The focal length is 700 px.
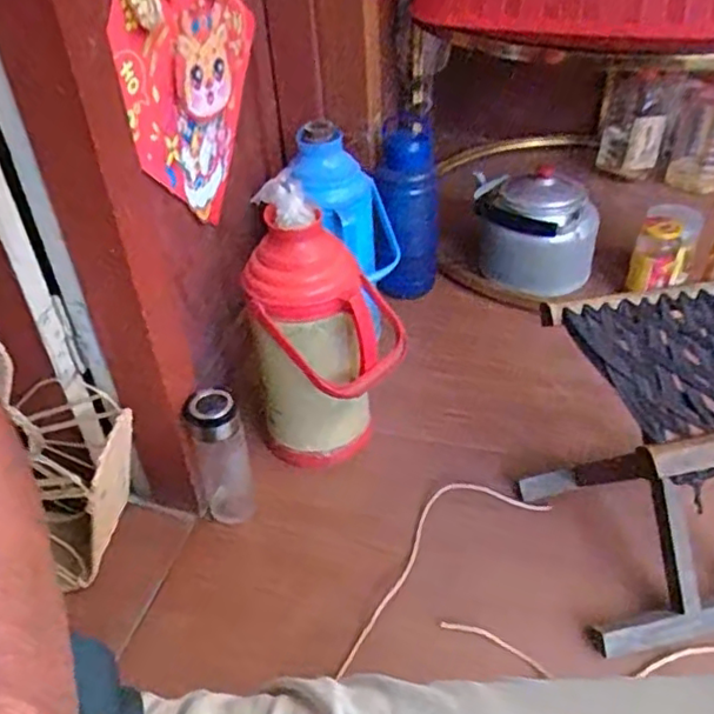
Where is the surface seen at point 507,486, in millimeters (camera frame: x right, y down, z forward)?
(208, 179, 974)

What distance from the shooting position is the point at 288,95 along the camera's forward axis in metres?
1.13

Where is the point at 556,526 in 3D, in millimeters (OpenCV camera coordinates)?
(260, 220, 914)

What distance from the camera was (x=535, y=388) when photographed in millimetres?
1130

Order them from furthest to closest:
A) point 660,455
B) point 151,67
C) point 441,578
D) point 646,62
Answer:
1. point 646,62
2. point 441,578
3. point 151,67
4. point 660,455

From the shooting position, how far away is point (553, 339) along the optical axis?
1155 mm

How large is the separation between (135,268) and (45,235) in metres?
0.10

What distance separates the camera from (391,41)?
1.14 m

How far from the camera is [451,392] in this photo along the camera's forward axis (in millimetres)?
1133

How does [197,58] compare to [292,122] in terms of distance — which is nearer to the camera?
[197,58]

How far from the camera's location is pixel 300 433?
0.98 meters

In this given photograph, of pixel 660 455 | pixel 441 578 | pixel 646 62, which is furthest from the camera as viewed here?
pixel 646 62

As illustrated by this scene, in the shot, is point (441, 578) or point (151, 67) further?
point (441, 578)

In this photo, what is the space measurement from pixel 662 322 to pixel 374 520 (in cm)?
43.1

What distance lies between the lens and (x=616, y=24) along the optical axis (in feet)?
3.10

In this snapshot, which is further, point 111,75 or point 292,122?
point 292,122

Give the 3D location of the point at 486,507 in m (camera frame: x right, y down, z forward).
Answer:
(0.174, 0.203, 0.948)

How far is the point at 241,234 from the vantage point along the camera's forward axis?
114.9cm

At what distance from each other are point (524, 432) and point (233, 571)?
472 mm

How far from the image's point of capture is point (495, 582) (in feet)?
2.88

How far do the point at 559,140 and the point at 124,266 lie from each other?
1.40 metres

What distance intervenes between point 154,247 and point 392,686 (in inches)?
23.55

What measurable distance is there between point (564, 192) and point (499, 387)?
385mm
